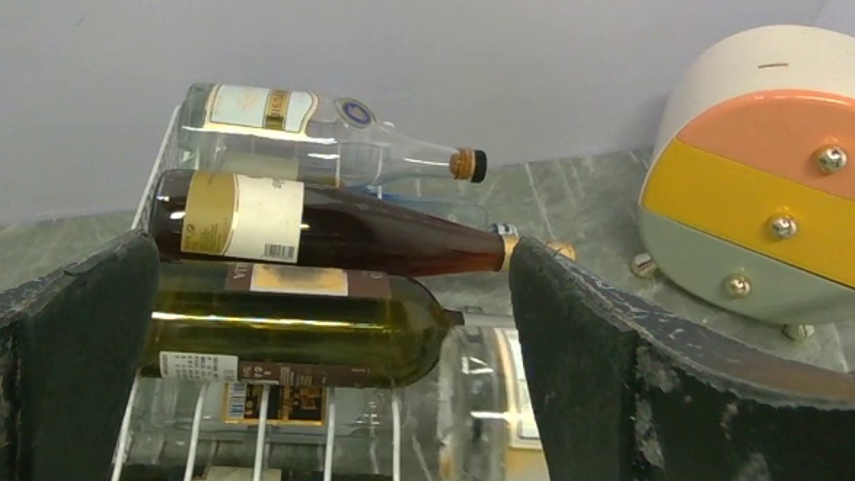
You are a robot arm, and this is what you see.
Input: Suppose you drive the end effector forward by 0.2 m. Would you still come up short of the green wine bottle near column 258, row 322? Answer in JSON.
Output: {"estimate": false}
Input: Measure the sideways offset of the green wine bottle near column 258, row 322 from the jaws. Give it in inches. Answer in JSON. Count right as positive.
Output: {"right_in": -2.1}
